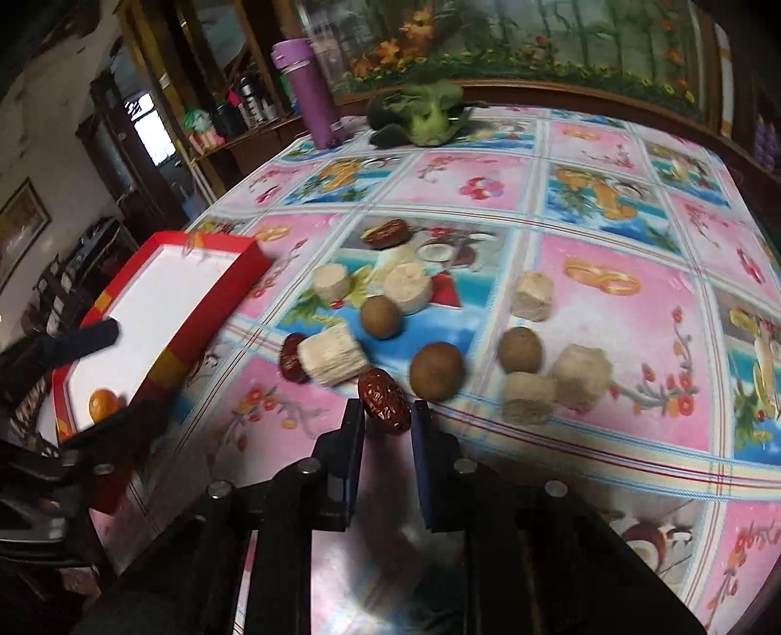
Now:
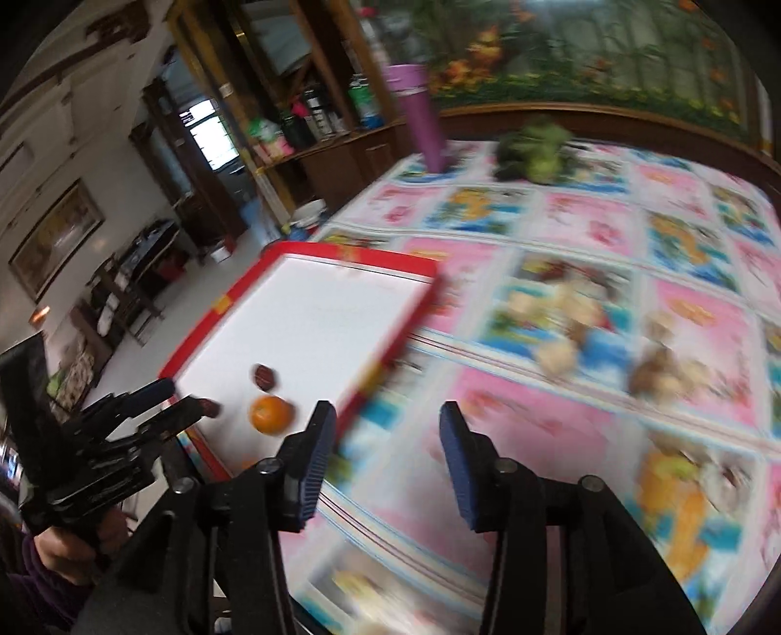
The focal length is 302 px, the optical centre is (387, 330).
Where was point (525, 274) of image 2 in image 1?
[359, 243]
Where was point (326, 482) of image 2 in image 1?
[136, 476]
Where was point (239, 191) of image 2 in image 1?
[175, 183]
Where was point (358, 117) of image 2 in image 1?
[288, 103]
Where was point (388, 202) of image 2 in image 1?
[265, 183]
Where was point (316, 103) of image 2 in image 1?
[248, 90]
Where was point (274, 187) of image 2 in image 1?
[207, 178]
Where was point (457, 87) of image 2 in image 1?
[386, 67]
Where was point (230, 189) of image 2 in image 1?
[169, 182]
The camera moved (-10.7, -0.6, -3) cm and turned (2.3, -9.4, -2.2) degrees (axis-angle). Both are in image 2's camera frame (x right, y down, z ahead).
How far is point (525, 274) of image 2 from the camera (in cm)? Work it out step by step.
In image 1: (359, 243)
Lens distortion: too large to triangulate
Estimated depth ≈ 24.7 cm
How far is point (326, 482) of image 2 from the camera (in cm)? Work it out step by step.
In image 1: (136, 476)
Lens distortion: too large to triangulate
Estimated depth ≈ 18.4 cm
